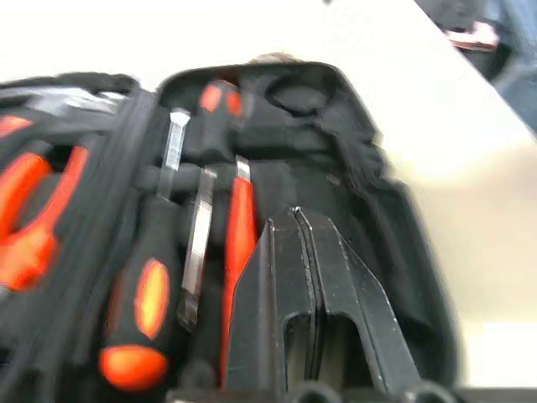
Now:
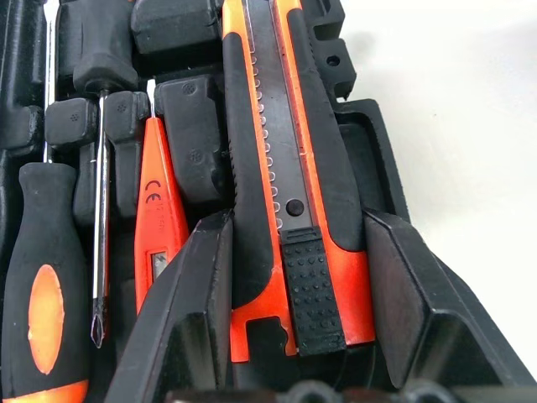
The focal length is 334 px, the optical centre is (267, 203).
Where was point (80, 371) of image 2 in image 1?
[167, 343]
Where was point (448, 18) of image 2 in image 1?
[454, 152]
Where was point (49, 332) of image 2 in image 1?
[152, 307]
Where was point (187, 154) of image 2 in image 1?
[269, 204]
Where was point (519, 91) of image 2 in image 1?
[513, 202]
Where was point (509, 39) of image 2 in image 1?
[501, 169]
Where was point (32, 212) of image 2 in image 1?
[151, 228]
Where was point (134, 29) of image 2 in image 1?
[236, 131]
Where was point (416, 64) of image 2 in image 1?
[432, 177]
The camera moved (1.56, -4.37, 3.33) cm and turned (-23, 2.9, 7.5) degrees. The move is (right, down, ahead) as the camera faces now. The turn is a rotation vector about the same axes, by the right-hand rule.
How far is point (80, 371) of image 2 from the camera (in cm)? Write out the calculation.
Same point in image 1: (167, 343)
Lens distortion: small
Corrected for the turn = (167, 343) rotated by (23, -2.9, -7.5) degrees = (167, 215)
Disparity in y = 215 - 371 = -156 px
Pixels from centre = 215 - 203 = 12 px
Depth = (focal length · move down - pixels from centre · move ahead) / disparity = (334 · (-4.37) - 12 · 3.33) / (-156) = (-1459.58 - 39.96) / (-156) = -1499.54 / (-156) = 9.6 cm
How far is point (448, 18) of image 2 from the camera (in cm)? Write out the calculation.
Same point in image 1: (454, 152)
Lens distortion: small
Corrected for the turn = (454, 152) rotated by (23, -2.9, -7.5) degrees = (444, -28)
Disparity in y = -28 - 18 = -46 px
Pixels from centre = -28 - 203 = -231 px
Depth = (focal length · move down - pixels from centre · move ahead) / disparity = (334 · (-4.37) - (-231) · 3.33) / (-46) = (-1459.58 - (-769.23)) / (-46) = -690.35 / (-46) = 15.0 cm
